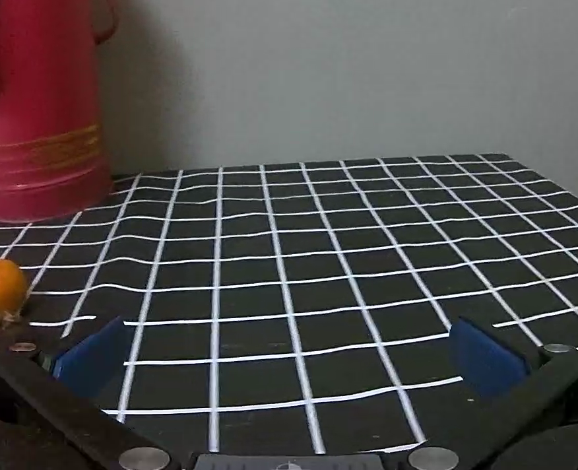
Comparing the spot at pixel 408,52 and the spot at pixel 322,295, the more distant object is the spot at pixel 408,52.
Of the spot at pixel 394,276 and the spot at pixel 233,78, the one nearer the lens is the spot at pixel 394,276.
Between the spot at pixel 394,276 and the spot at pixel 322,295, the distance is 5.6 cm.
Taking the spot at pixel 29,235 as the reference, the spot at pixel 298,150 is farther away by 18.5 cm.
The range from the camera to the spot at pixel 319,86 is 55.9 cm.
As the crow flies, the spot at pixel 408,52 to the spot at pixel 319,86 is 11.9 cm.
